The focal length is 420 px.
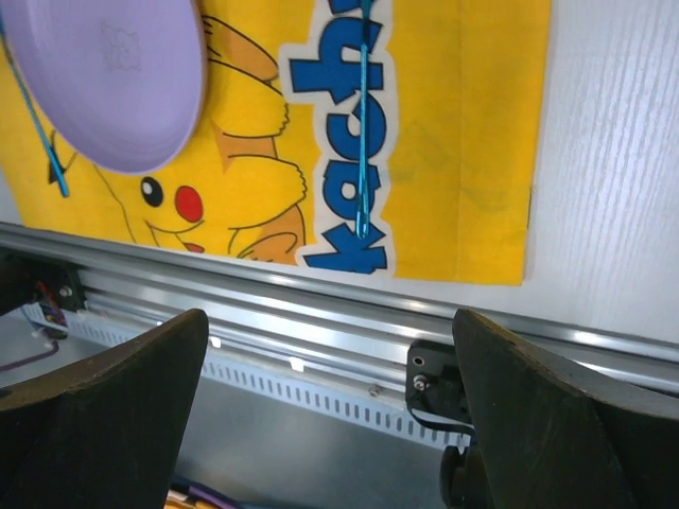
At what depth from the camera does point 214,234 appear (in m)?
0.381

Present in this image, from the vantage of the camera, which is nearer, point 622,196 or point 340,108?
point 622,196

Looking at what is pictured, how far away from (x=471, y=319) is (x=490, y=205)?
0.164 meters

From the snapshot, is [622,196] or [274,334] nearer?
[622,196]

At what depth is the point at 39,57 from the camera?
355mm

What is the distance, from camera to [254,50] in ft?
0.952

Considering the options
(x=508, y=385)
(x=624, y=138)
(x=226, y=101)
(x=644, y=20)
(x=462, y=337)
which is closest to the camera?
(x=508, y=385)

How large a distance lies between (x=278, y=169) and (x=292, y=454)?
33.5cm

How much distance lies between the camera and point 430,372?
1.140 ft

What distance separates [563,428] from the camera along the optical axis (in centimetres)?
7.8

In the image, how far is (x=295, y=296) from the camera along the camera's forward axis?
0.382m

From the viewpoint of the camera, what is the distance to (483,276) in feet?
0.975

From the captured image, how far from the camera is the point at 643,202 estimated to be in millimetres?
241

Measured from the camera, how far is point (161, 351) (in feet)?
0.358

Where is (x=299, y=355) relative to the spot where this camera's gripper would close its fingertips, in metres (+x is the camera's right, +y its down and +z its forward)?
(-0.035, 0.076, 0.259)

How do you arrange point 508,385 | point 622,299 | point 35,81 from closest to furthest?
point 508,385 < point 622,299 < point 35,81

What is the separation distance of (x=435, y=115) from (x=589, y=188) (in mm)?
104

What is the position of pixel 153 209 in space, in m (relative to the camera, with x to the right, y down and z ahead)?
(-0.180, -0.047, 0.401)

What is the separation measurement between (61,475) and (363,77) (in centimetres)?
26.3

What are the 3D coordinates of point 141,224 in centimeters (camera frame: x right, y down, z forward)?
(-19.9, -3.4, 41.6)

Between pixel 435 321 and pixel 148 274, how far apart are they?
0.308m

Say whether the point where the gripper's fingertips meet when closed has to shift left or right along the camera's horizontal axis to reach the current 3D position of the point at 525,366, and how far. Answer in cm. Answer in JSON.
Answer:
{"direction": "right", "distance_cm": 4.6}

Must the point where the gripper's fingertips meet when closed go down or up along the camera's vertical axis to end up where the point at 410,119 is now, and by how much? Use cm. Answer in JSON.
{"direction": "up", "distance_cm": 11.1}

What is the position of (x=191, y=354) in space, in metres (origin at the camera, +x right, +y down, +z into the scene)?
(-0.047, 0.031, 0.131)

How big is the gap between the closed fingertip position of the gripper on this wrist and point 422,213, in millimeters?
168

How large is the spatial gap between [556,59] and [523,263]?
4.97 inches

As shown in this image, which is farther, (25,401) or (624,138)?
(624,138)
